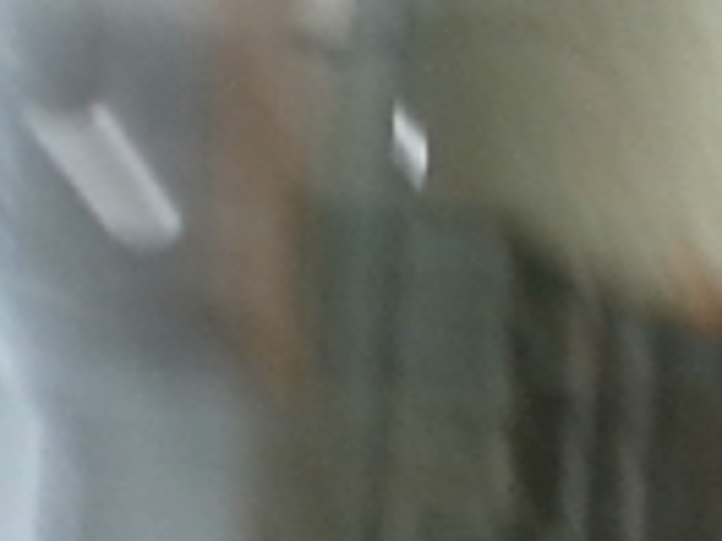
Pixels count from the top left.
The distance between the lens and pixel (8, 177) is 0.15 m.
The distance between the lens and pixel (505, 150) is 0.26 m.
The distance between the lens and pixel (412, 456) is 0.37 m.
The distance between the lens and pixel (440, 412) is 0.37 m.
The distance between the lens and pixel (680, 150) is 0.21 m.
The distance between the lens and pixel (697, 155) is 0.21 m.
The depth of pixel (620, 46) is 0.23 m.
